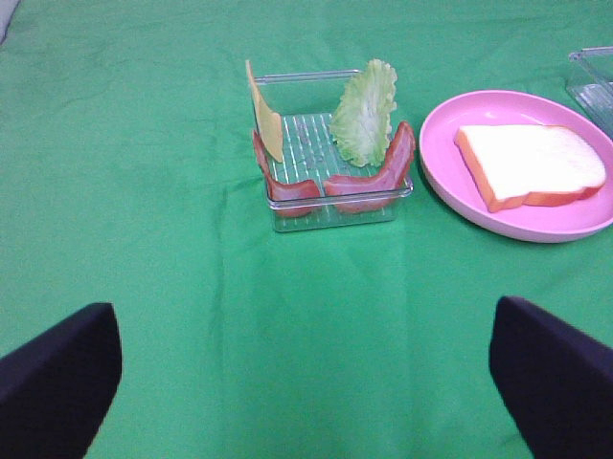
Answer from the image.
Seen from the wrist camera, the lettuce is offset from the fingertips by 6.4 cm to the right.
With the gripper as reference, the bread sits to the right.
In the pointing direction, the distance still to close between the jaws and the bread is 36.3 cm.
